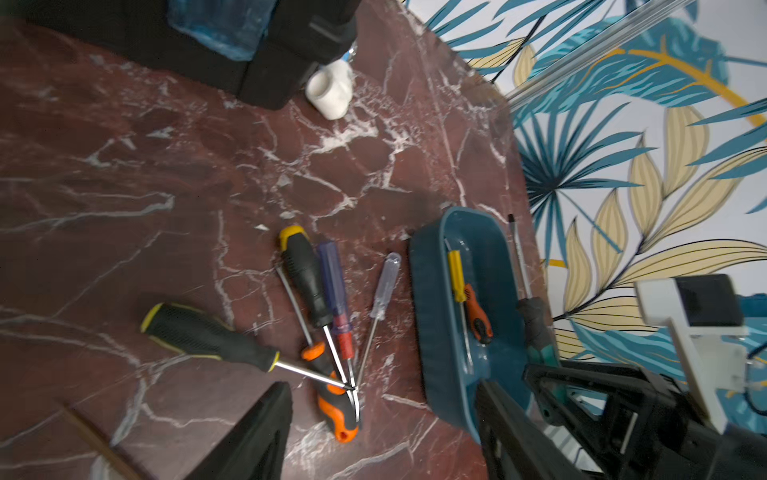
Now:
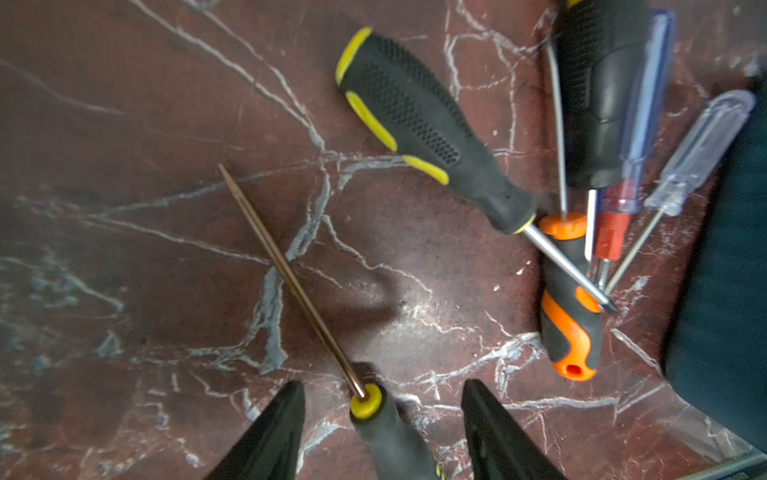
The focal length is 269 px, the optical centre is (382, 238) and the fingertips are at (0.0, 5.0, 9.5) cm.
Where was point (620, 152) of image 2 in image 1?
[330, 305]
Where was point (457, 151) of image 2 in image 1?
[217, 346]
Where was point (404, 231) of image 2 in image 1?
[206, 392]
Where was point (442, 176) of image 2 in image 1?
[216, 357]
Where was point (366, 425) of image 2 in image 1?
out of view
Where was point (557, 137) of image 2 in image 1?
[294, 307]
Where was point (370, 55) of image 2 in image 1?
[159, 320]
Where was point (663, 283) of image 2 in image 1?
[406, 353]
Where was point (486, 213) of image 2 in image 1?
[252, 365]
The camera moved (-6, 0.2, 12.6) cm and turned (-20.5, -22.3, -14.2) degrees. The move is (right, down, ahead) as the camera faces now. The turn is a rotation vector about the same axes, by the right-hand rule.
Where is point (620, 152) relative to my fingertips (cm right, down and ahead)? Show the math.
In image 1: (330, 305)
Lens distortion: small
Without the rotation = (330, 305) rotated by (20.5, 22.3, 14.2) degrees = (434, 206)
Shift in x = 434 - 620 = -186 px
Pixels from centre = 434 - 382 = 52 px
Depth = (focal length × move right - pixels from centre × move ahead) / shift = (269 × (-6) - 52 × 12.6) / (-186) = (-1614 - 655.2) / (-186) = -2269.2 / (-186) = 12.2 cm
Right of the camera ≈ 10.8 cm
Down from the camera ≈ -3.7 cm
From the fingertips = (right, down, depth) - fingertips = (10.8, -3.7, 12.2) - (0.0, 5.0, 9.5) = (10.8, -8.7, 2.7) cm
Would the fingertips close on that exact spot? no
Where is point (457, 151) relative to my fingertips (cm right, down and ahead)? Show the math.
In image 1: (217, 346)
Lens distortion: small
Without the rotation = (217, 346) rotated by (20.5, 22.3, 14.2) degrees = (336, 213)
Shift in x = 336 - 457 = -121 px
Pixels from centre = 336 - 382 = -46 px
Depth = (focal length × move right - pixels from centre × move ahead) / shift = (269 × (-6) - (-46) × 12.6) / (-121) = (-1614 - (-579.6)) / (-121) = -1034.4 / (-121) = 8.5 cm
Right of the camera ≈ 2.4 cm
Down from the camera ≈ -2.6 cm
From the fingertips = (right, down, depth) - fingertips = (2.4, -2.6, 8.5) - (0.0, 5.0, 9.5) = (2.4, -7.6, -1.0) cm
Would the fingertips close on that exact spot? no
